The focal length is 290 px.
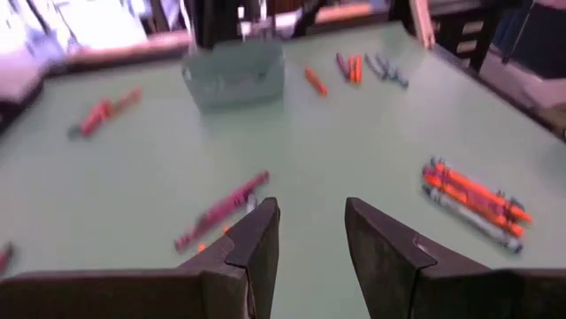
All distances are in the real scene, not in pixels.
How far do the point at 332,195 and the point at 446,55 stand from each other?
0.38 m

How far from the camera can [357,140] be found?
0.36 metres

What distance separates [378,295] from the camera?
77mm

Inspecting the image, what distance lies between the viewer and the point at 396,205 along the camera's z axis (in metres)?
0.28

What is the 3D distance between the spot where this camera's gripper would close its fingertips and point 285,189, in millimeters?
207

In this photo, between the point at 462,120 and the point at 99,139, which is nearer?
the point at 462,120

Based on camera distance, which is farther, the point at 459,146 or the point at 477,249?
the point at 459,146

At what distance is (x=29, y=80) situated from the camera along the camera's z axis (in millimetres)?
559

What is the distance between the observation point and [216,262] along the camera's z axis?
0.06 meters

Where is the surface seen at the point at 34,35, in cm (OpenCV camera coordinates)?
(-273.4, -137.3, 308.5)

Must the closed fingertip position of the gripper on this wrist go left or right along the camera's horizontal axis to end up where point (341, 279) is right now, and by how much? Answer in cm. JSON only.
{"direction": "right", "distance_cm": 3.7}

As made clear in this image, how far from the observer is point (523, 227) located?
0.25m

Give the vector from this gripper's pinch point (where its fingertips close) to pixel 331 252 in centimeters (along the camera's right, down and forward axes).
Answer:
(3.1, 6.2, 14.6)

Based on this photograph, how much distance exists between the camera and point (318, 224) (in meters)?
0.28

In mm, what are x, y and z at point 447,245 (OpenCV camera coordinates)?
(142, 72, 250)

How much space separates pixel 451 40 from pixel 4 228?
2.736ft

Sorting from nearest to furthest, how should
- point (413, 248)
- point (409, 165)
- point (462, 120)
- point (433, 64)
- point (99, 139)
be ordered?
1. point (413, 248)
2. point (409, 165)
3. point (462, 120)
4. point (99, 139)
5. point (433, 64)

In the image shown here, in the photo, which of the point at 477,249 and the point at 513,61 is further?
the point at 513,61

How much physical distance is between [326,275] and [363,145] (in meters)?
0.17

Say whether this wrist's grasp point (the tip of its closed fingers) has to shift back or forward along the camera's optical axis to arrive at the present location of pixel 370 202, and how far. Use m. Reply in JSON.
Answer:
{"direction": "forward", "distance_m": 0.182}

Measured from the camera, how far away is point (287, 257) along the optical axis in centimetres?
25.7

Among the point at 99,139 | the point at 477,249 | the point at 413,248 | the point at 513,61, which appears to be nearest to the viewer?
the point at 413,248

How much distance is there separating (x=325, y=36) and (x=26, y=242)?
601 millimetres

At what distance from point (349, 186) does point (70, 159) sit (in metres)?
0.38

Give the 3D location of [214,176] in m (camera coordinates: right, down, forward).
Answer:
(-0.085, 0.017, 0.342)

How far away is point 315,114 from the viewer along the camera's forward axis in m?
0.41

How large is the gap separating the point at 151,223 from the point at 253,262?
0.28 meters
